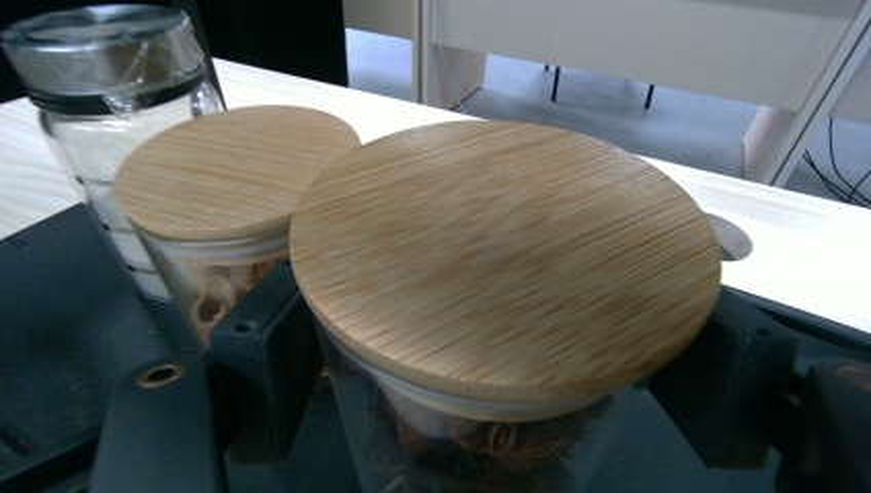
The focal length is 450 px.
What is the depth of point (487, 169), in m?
0.09
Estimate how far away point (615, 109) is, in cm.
208.6
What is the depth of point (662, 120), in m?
2.01
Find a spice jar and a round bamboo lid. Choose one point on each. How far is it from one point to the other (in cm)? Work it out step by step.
Spice jar: at (506, 251), depth ≈ 6.8 cm
Round bamboo lid: at (212, 179), depth ≈ 11.7 cm
Difference in the image plane ≈ 7.2 cm
Depth difference = 11.7 - 6.8 = 4.9 cm
Distance = sqrt(difference in the image plane^2 + depth difference^2) = sqrt(7.2^2 + 4.9^2) = 8.7 cm
